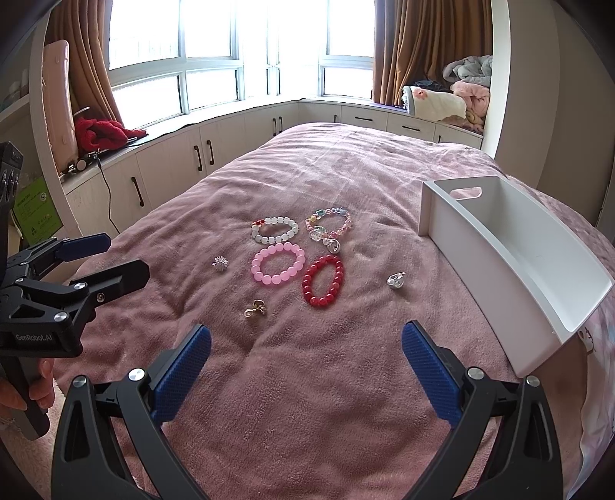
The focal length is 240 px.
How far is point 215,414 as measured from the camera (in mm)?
168

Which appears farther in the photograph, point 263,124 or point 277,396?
point 263,124

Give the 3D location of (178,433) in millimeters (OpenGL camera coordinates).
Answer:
(-119, -164, -147)

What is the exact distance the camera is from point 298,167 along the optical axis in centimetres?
52.5

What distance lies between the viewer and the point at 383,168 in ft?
1.720

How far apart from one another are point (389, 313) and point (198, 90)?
2021mm

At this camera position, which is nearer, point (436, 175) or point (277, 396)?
point (277, 396)

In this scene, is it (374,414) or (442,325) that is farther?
(442,325)

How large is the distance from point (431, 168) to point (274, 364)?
2.008 feet

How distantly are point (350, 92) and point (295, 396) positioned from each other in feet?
8.229

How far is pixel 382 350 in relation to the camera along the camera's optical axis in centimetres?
21.7

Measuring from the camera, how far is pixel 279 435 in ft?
0.518

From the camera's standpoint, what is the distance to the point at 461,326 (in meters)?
0.225

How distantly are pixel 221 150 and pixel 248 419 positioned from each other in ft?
3.975

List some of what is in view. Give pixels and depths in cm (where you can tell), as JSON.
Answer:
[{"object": "red cloth", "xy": [104, 131]}, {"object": "gold clasp", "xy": [255, 308], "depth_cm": 26.2}, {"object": "empty white bin", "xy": [511, 246]}, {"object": "red bead bracelet", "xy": [322, 281]}, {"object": "pink bead bracelet", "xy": [278, 264]}, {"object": "white bead bracelet", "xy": [275, 230]}]

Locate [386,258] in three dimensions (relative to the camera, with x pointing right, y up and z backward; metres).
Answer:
(0.109, -0.003, -0.313)

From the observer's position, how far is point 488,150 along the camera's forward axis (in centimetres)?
109.1

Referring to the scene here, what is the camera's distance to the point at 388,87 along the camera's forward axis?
1.593m
